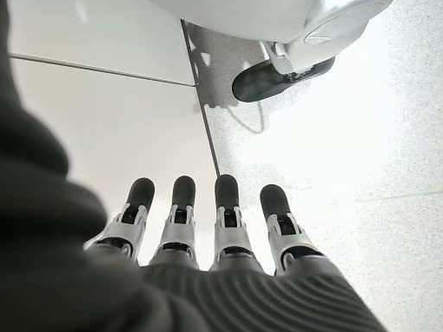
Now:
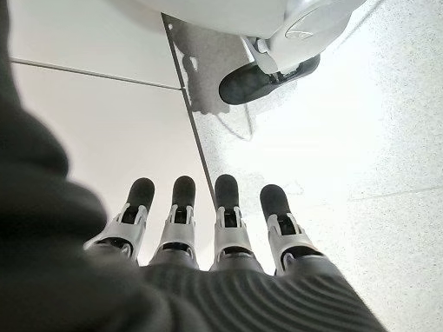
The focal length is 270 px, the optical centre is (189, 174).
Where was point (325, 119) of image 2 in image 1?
[337, 119]
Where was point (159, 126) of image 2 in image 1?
[173, 122]
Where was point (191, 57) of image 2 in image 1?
[205, 53]
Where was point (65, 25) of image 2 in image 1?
[90, 24]
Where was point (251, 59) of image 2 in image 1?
[266, 57]
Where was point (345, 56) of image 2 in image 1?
[360, 57]
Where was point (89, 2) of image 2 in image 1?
[111, 1]
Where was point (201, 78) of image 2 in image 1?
[214, 75]
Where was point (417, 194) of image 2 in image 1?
[426, 197]
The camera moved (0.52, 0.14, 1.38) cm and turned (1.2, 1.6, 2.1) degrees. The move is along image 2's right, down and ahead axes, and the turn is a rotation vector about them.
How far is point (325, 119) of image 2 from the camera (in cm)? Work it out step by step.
In image 1: (337, 119)
Lens distortion: small
With the camera's turn undone = (337, 119) rotated by (-1.2, -1.6, -2.1) degrees = (325, 120)
Parallax in y = 120 - 119 = 1 px, too small to triangulate
Depth by eye ~ 55.6 cm
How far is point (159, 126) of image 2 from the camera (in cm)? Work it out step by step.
In image 1: (173, 122)
Lens distortion: small
With the camera's turn undone = (173, 122) rotated by (-1.2, -1.6, -2.1) degrees = (164, 128)
Parallax in x = 164 - 159 = 5 px, too small to triangulate
Depth by eye ~ 42.5 cm
